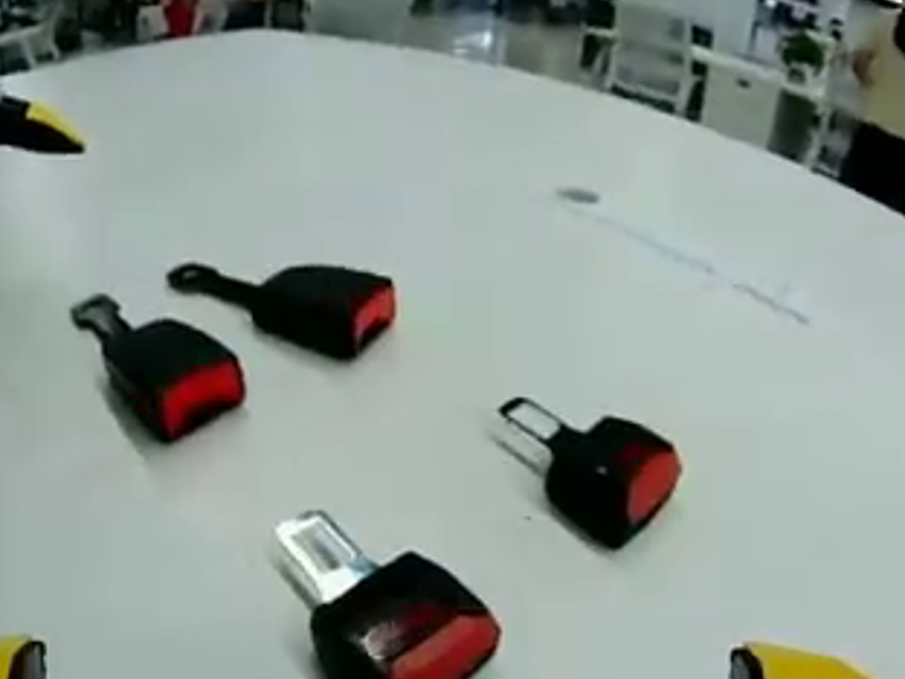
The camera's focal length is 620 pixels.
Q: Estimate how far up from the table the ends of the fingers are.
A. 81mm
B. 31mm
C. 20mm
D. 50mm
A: A. 81mm
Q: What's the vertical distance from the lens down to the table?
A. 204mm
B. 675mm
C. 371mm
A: A. 204mm
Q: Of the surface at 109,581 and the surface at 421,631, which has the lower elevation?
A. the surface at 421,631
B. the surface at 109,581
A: B. the surface at 109,581
